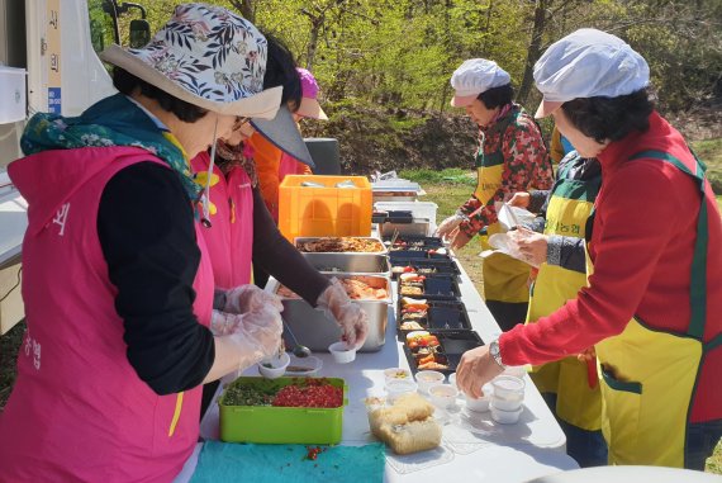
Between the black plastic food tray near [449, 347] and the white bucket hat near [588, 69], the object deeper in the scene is the black plastic food tray.
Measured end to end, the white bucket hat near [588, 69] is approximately 28 cm.
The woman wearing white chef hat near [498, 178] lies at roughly 425 cm from the camera.
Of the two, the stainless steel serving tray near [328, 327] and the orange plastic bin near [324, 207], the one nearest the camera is the stainless steel serving tray.
